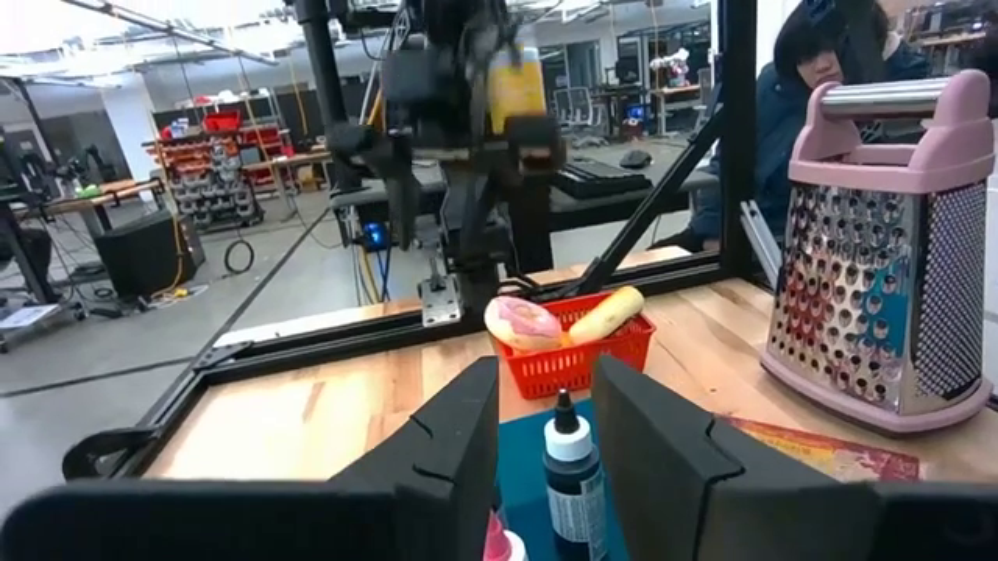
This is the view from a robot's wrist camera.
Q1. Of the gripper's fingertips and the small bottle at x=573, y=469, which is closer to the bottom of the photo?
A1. The small bottle at x=573, y=469 is closer to the bottom edge than the gripper's fingertips.

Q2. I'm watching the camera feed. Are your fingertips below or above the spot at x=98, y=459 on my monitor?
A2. In the frame, the fingertips are above the spot at x=98, y=459.

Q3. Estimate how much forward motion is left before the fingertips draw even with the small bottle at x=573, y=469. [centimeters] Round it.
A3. Around 14 cm to go.

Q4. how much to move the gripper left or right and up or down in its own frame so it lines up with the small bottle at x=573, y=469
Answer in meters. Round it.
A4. Go 0.03 m right and 0.14 m down.

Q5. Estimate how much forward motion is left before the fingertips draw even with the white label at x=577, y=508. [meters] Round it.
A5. Around 0.14 m to go.

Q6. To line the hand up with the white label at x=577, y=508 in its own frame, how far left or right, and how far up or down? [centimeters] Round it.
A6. Move the gripper 3 cm right and 17 cm down.

